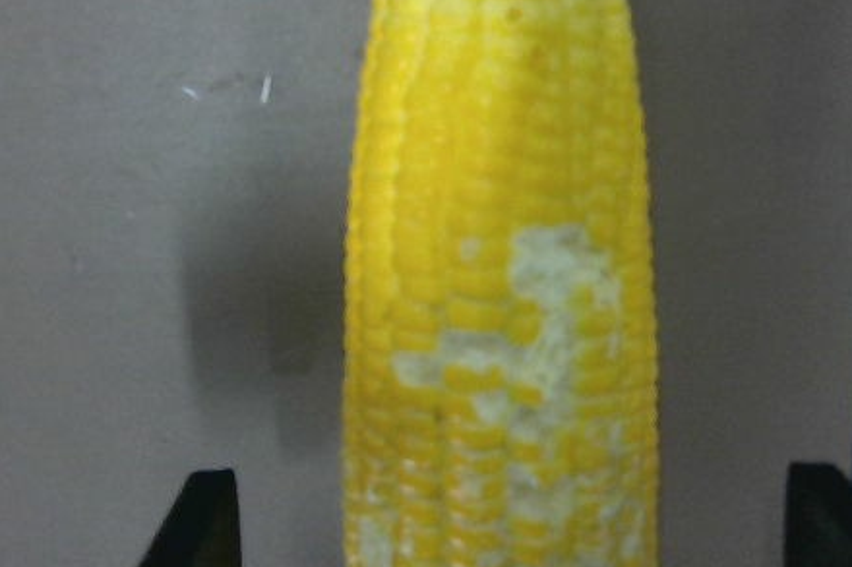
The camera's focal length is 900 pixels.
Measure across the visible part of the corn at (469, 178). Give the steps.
Physical size ≈ 4.3 cm
Opposite edges: (349, 178), (647, 178)
Size in pixels = 647 - 349 = 298 px
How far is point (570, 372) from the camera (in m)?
0.119
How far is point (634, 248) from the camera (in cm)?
12.4
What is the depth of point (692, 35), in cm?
15.4
